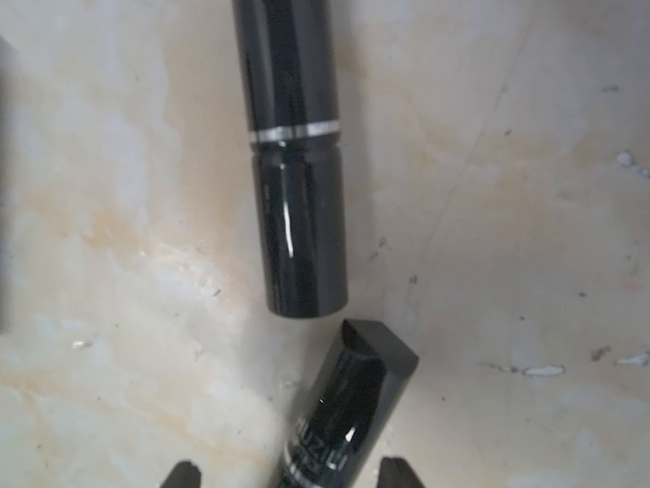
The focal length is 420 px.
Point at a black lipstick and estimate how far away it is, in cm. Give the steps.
Position in the image: (332, 446)
Opposite edges: (289, 439), (359, 472)
Apparent size = √((359 - 289)² + (472 - 439)²) = 77 px
Actual size ≈ 1.9 cm
Depth = focal length × actual size / apparent size = 420 × 1.9 / 77 = 10.4 cm
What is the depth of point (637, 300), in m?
0.101
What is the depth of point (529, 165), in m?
0.097
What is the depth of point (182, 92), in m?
0.103
